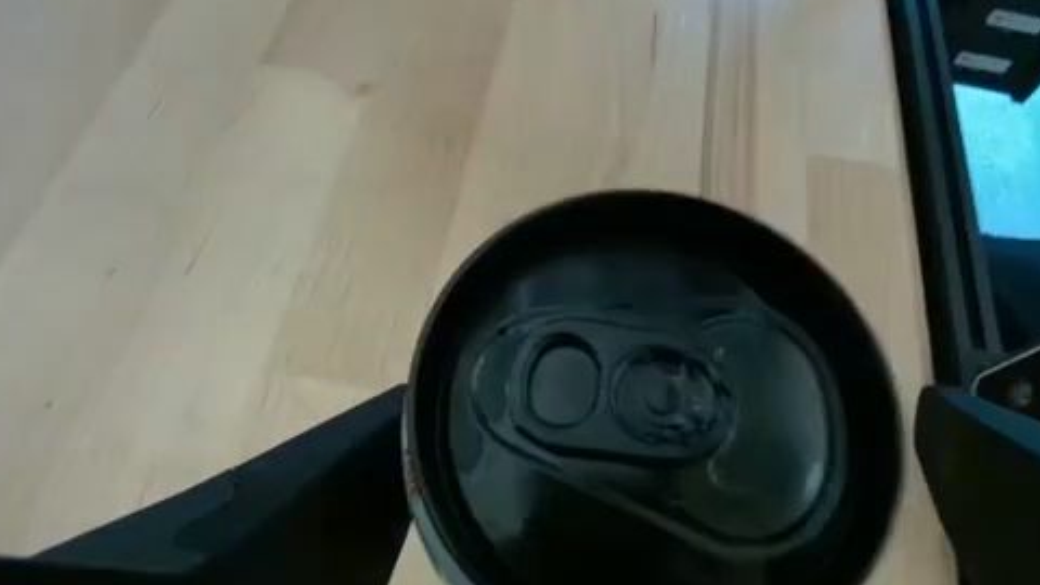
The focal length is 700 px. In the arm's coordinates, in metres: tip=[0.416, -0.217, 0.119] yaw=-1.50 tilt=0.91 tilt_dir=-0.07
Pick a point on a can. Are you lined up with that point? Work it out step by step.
Can: at (651, 460)
Going straight down, the gripper lands at: (669, 413)
Gap right in the image ≈ -0.010 m
Gap up in the image ≈ -0.017 m
Image right, in the arm's axes = (cos(yaw), sin(yaw)) = (cos(-1.50), sin(-1.50)) = (0.071, -0.997)
Image up, in the arm's axes = (-sin(yaw), cos(yaw)) = (0.997, 0.071)
Move = gap right × image right + gap up × image up = -0.010 × (0.071, -0.997) + (-0.017) × (0.997, 0.071) = (-0.018, 0.009) m
New position = tip + move = (0.416, -0.217) + (-0.018, 0.009) = (0.398, -0.208) m
Distance to move = √((-0.018)² + 0.009²) = 0.02012 m
Lined up (within 0.02 m)? 0.02012 ≥ 0.02, so no
